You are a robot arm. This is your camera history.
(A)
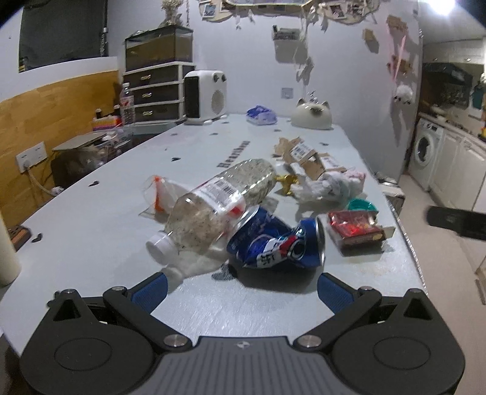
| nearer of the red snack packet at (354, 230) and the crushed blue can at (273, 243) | the crushed blue can |
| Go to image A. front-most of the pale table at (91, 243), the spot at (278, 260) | the spot at (278, 260) |
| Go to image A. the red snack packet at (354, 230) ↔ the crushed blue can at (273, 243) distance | 12.4 centimeters |
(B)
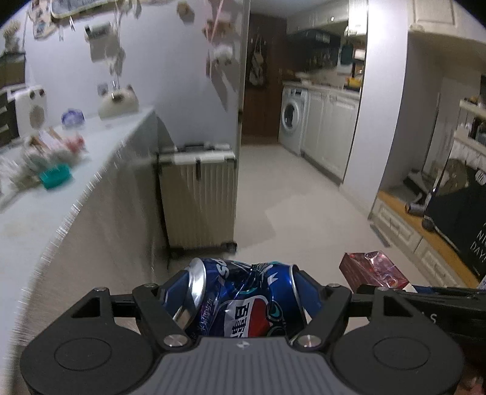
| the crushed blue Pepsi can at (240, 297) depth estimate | 12.1 centimeters |
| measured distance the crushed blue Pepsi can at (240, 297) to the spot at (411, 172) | 192.0 centimeters |
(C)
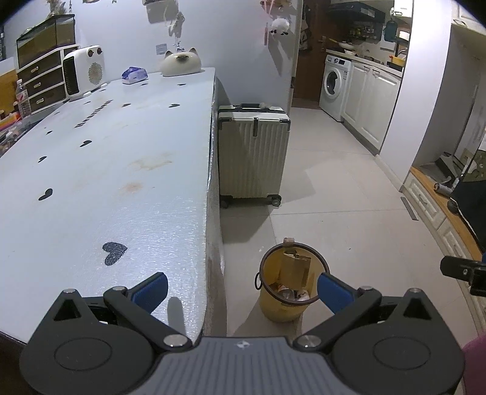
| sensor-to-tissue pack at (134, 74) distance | 73.1 centimeters |
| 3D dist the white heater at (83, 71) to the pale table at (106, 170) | 82.4 centimeters |
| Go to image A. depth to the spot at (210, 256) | 27.2 centimeters |
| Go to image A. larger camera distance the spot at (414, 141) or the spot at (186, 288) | the spot at (414, 141) |
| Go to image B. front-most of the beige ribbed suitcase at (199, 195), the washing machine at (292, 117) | the beige ribbed suitcase |
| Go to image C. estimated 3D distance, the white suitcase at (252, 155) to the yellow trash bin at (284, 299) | 72.5 centimeters |
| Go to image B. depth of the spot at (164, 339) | 6.0 centimeters |
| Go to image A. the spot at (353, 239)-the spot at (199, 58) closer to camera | the spot at (353, 239) |
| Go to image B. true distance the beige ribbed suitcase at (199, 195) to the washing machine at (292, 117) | 217.3 centimeters |
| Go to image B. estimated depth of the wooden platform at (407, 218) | 122.5 centimeters |
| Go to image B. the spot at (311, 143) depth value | 235.8 centimeters |
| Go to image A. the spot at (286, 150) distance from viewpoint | 48.2 centimeters |
